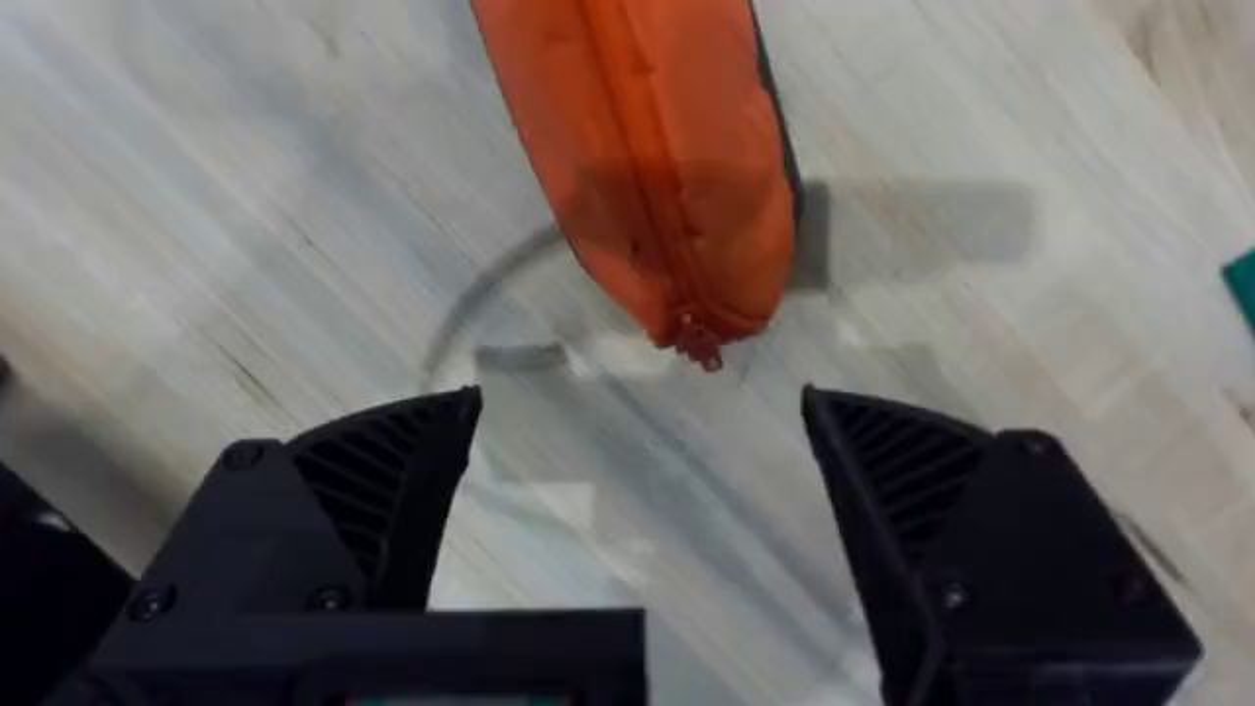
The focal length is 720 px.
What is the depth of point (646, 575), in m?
0.32
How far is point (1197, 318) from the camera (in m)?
0.28
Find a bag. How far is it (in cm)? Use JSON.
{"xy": [634, 77], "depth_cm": 18.2}
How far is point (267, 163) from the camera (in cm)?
28.2
